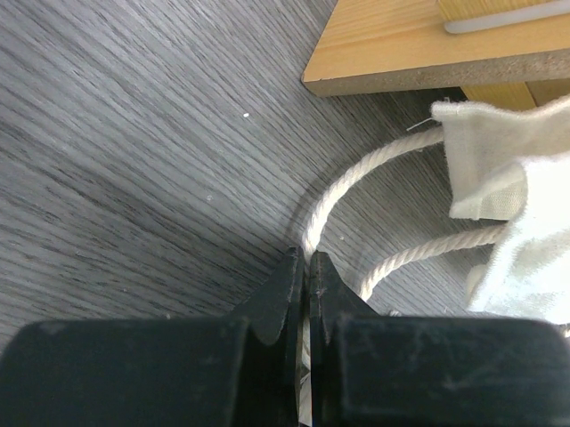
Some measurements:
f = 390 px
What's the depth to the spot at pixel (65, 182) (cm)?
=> Depth: 10.4 centimeters.
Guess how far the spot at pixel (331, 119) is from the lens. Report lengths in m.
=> The camera is 0.151 meters from the spot at pixel (331, 119).
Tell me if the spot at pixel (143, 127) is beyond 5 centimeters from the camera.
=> yep
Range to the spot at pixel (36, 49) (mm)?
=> The spot at pixel (36, 49) sits about 95 millimeters away.
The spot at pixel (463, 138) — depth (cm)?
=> Approximately 11.4 centimeters.
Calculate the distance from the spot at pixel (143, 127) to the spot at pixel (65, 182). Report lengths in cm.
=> Straight line: 2.5 centimeters.
